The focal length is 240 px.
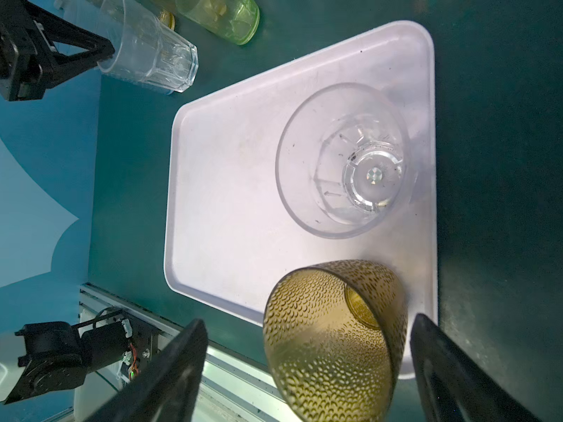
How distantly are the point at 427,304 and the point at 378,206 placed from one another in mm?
79

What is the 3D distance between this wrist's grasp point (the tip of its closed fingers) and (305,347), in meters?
0.080

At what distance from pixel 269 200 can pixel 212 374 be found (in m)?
0.240

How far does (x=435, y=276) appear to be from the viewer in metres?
0.169

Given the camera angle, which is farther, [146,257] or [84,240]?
[84,240]

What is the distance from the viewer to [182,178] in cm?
40.0

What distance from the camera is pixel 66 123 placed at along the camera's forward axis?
0.647 m

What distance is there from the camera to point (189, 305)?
38.3 cm

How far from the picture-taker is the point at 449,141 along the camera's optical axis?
0.549 ft

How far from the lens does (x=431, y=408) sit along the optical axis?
8.1cm

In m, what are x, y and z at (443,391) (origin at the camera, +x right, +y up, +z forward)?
(0.054, -0.056, 0.078)

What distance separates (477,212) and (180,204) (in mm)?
389

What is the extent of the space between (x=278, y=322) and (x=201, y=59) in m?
0.394

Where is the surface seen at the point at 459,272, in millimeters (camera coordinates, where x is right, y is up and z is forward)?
(131, -42, 165)

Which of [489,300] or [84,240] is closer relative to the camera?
[489,300]

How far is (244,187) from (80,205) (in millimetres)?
601

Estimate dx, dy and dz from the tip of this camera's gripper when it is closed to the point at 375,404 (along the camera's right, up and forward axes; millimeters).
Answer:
(39, -47, 23)

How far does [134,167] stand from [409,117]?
0.538 m

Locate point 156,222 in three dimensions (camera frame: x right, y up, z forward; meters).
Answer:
(-0.226, -0.017, 0.457)

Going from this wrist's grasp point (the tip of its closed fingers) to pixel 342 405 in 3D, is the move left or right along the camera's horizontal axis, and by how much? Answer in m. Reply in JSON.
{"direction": "right", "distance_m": 0.026}

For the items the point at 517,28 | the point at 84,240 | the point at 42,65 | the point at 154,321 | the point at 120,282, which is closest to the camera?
the point at 517,28

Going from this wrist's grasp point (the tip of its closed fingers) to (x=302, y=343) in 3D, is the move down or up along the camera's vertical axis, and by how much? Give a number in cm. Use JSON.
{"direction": "down", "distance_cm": 3.9}

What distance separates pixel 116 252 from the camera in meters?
0.570

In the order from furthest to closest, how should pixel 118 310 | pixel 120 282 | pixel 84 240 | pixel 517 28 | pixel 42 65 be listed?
pixel 84 240
pixel 120 282
pixel 118 310
pixel 42 65
pixel 517 28

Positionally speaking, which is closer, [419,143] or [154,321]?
[419,143]

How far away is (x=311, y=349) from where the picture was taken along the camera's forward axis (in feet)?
0.545

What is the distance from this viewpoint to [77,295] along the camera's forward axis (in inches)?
27.15
